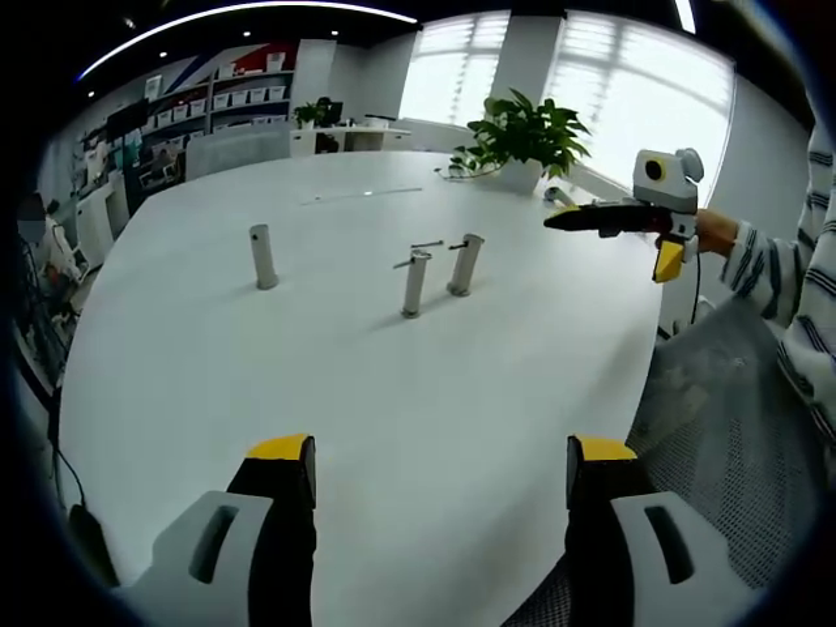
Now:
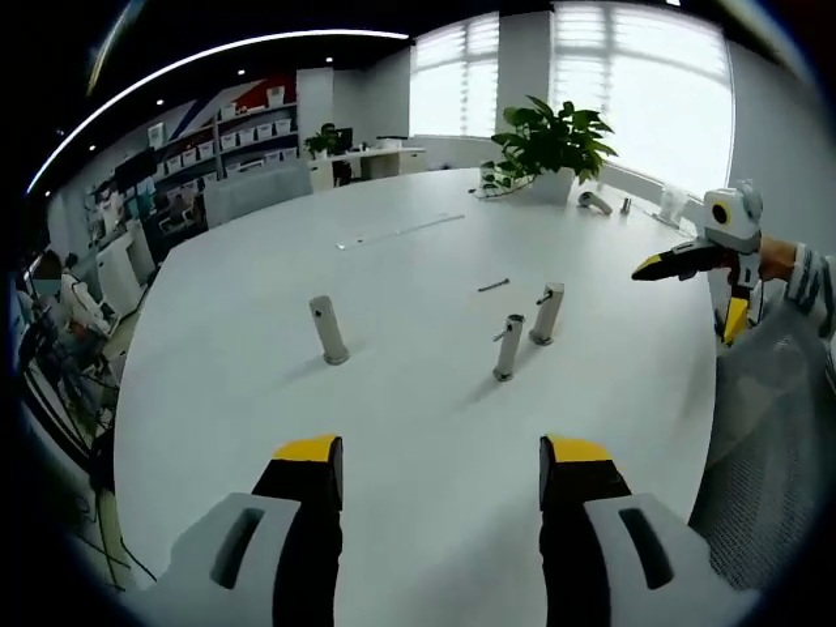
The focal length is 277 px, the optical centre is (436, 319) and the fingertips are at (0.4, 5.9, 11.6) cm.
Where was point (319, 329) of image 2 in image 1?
[254, 254]
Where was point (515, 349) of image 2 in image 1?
[420, 286]
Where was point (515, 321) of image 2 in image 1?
[419, 256]
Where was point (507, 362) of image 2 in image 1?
[413, 299]
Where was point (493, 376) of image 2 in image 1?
[400, 314]
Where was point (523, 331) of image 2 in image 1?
[428, 270]
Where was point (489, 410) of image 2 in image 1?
[387, 340]
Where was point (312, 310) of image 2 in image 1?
[251, 235]
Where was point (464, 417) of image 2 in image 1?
[362, 342]
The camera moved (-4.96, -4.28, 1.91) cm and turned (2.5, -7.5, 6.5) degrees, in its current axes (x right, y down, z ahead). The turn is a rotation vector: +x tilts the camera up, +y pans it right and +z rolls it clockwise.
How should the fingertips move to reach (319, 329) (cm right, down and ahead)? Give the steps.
Same point in image 1: (254, 254)
Lens distortion: too large to triangulate
Depth ≈ 22.4 cm
Right of the camera ≈ -10.1 cm
Down from the camera ≈ 0.9 cm
From the fingertips = (right, down, depth) - fingertips = (-10.1, 0.9, 22.4) - (0.4, 5.9, 11.6) = (-10.5, -5.0, 10.8) cm
Would closing now pinch that exact spot? no
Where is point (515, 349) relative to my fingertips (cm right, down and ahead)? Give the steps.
Same point in image 1: (420, 286)
Lens distortion: small
Corrected for the turn = (420, 286) rotated by (-2.5, 7.5, -6.5) degrees = (453, 298)
Disparity in x = 453 - 515 = -62 px
Pixels from centre = 453 - 436 = 17 px
Depth = (focal length · move right - pixels from centre · move ahead) / disparity = (277 · (-4.96) - 17 · 1.91) / (-62) = (-1373.92 - 32.47) / (-62) = -1406.39 / (-62) = 22.7 cm
Right of the camera ≈ 6.6 cm
Down from the camera ≈ 2.5 cm
From the fingertips = (right, down, depth) - fingertips = (6.6, 2.5, 22.7) - (0.4, 5.9, 11.6) = (6.2, -3.4, 11.1) cm
Would closing now pinch that exact spot? no
